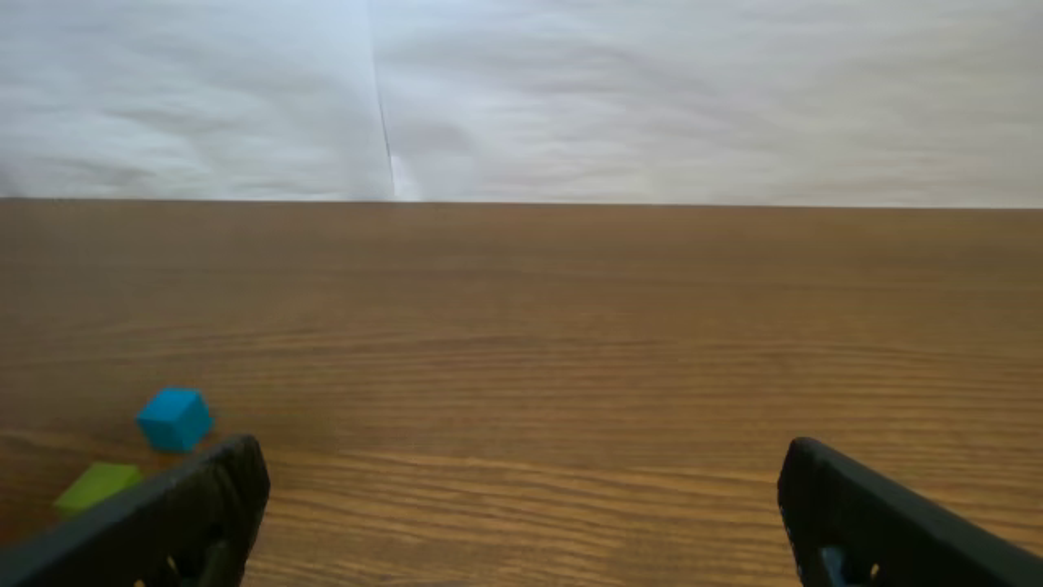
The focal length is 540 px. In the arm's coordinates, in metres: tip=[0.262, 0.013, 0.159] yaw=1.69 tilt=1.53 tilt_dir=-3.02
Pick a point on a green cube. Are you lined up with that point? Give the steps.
Green cube: at (98, 485)
Where the gripper would land, going straight down: below the image
Error right in the image ≈ -0.228 m
Error up in the image ≈ 0.114 m
Image right, in the arm's axes = (cos(yaw), sin(yaw)) = (cos(1.69), sin(1.69)) = (-0.119, 0.993)
Image up, in the arm's axes = (-sin(yaw), cos(yaw)) = (-0.993, -0.119)
Move = error right × image right + error up × image up = -0.228 × (-0.119, 0.993) + 0.114 × (-0.993, -0.119) = (-0.086, -0.240) m
New position = tip + move = (0.262, 0.013) + (-0.086, -0.240) = (0.176, -0.227) m
Distance to move = √((-0.086)² + (-0.240)²) = 0.255 m
Lined up (within 0.02 m)? 0.255 ≥ 0.02, so no
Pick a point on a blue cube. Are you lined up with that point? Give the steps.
Blue cube: at (173, 418)
Where the gripper would land, going straight down: below the image
Error right in the image ≈ -0.217 m
Error up in the image ≈ 0.164 m
Image right, in the arm's axes = (cos(yaw), sin(yaw)) = (cos(1.69), sin(1.69)) = (-0.119, 0.993)
Image up, in the arm's axes = (-sin(yaw), cos(yaw)) = (-0.993, -0.119)
Move = error right × image right + error up × image up = -0.217 × (-0.119, 0.993) + 0.164 × (-0.993, -0.119) = (-0.137, -0.235) m
New position = tip + move = (0.262, 0.013) + (-0.137, -0.235) = (0.125, -0.222) m
Distance to move = √((-0.137)² + (-0.235)²) = 0.272 m
Lined up (within 0.02 m)? 0.272 ≥ 0.02, so no
